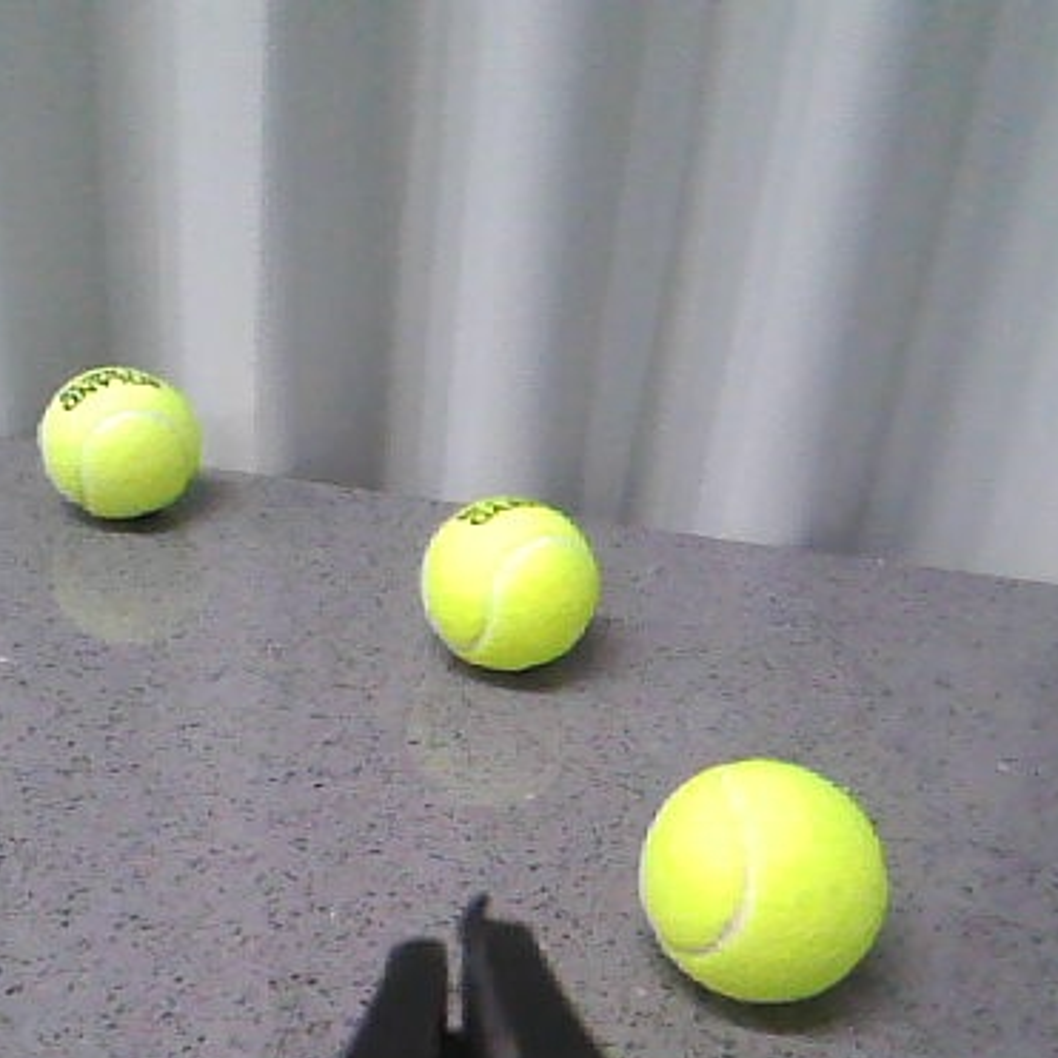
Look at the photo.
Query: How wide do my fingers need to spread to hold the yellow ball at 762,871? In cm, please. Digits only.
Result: 6.5
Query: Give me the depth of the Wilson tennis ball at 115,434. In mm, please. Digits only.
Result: 598
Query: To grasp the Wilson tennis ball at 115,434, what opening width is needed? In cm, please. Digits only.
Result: 6.9
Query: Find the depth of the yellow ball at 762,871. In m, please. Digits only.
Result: 0.369
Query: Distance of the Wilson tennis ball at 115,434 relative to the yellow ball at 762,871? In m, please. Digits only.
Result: 0.353
